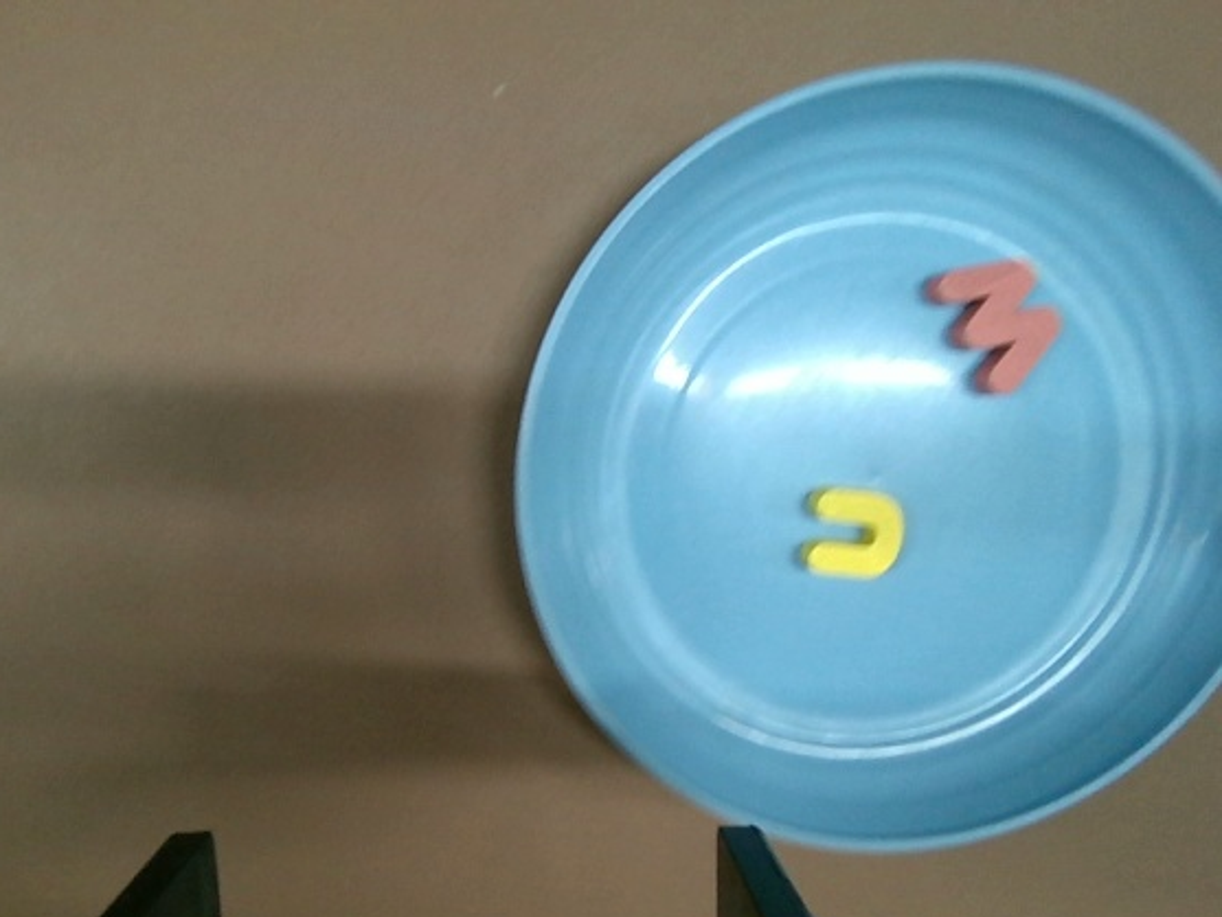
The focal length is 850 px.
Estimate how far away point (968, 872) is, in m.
0.254
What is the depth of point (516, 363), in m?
0.231
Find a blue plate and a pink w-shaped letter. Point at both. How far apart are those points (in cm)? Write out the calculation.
Blue plate: at (747, 356), depth: about 22.5 cm
Pink w-shaped letter: at (994, 327), depth: about 21.9 cm
Offset in the image plane: about 6.4 cm
Depth offset = 22.5 - 21.9 = 0.6 cm
Distance = sqrt(offset in the image plane^2 + depth offset^2) = sqrt(6.4^2 + 0.6^2) = 6.4 cm
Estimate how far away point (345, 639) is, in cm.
24.3
